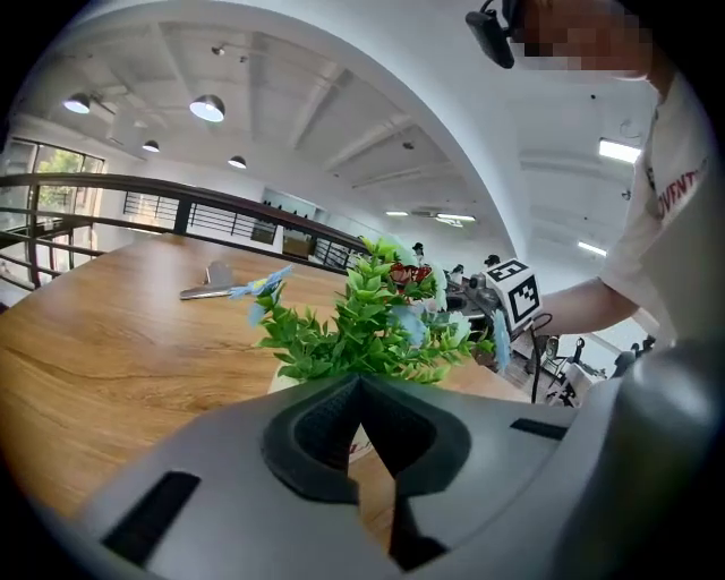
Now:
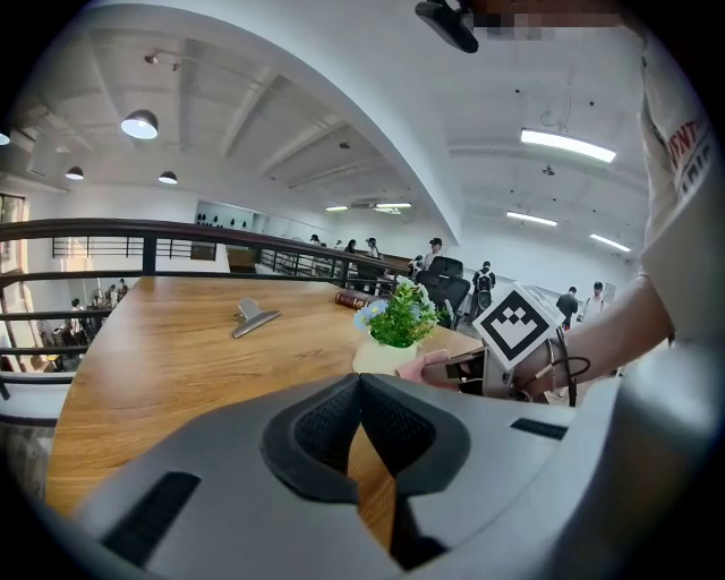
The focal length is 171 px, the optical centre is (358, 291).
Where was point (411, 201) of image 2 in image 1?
[476, 214]
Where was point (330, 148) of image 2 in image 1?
[394, 149]
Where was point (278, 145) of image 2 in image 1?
[344, 143]
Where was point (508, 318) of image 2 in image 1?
moved
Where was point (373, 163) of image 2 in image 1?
[438, 169]
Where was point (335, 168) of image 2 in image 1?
[399, 171]
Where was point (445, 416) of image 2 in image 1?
on the gripper
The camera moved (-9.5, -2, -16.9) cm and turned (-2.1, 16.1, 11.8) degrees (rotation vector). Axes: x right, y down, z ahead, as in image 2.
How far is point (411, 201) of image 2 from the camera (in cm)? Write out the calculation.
In image 1: (476, 214)
Lens distortion: too large to triangulate
Depth ≈ 480.8 cm
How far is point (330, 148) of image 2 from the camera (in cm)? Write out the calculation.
In image 1: (394, 149)
Lens distortion: too large to triangulate
Depth ≈ 332.8 cm
